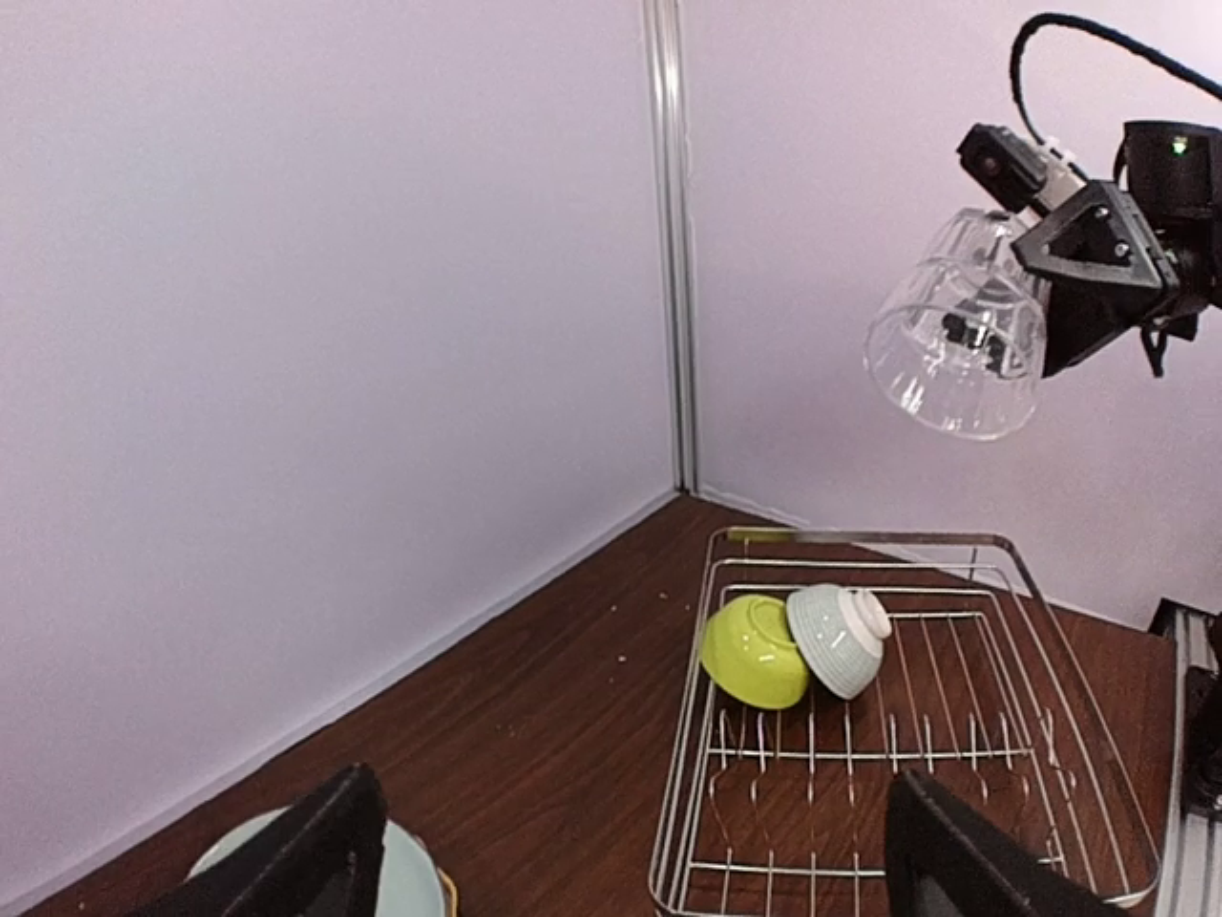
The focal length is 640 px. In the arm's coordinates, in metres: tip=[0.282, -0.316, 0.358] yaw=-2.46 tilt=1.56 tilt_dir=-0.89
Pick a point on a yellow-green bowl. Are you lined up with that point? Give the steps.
Yellow-green bowl: pixel (753, 660)
Going straight down, the gripper lands: below the image
Gap right in the image ≈ 0.076 m
Gap up in the image ≈ 0.335 m
Image right, in the arm's axes = (cos(yaw), sin(yaw)) = (cos(-2.46), sin(-2.46)) = (-0.777, -0.630)
Image up, in the arm's axes = (-sin(yaw), cos(yaw)) = (0.630, -0.777)
Move = gap right * image right + gap up * image up = 0.076 * (-0.777, -0.630) + 0.335 * (0.630, -0.777) = (0.152, -0.308) m
Target = tip + move = (0.282, -0.316) + (0.152, -0.308) = (0.434, -0.624) m
Distance to move = sqrt(0.152^2 + (-0.308)^2) = 0.343 m
Lined up (within 0.02 m)? 0.343 >= 0.02, so no
